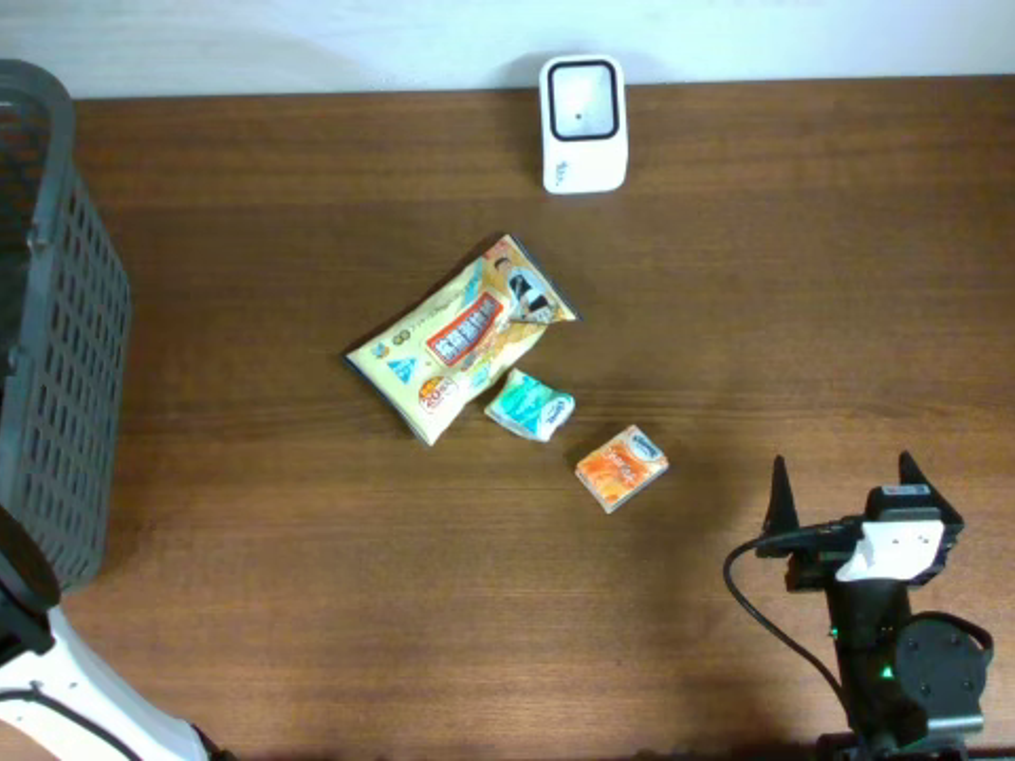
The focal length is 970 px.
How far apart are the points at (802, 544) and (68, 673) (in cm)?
49.9
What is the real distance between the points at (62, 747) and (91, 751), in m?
0.019
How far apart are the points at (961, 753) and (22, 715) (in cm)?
59.7
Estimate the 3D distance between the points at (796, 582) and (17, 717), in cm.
53.6
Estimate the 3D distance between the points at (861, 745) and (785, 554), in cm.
14.5
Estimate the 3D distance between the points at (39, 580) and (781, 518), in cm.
49.9
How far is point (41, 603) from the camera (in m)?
0.525
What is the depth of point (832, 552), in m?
0.699
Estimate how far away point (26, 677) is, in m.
0.548
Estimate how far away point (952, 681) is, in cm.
59.1
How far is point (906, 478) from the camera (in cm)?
76.3
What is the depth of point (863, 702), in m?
0.664
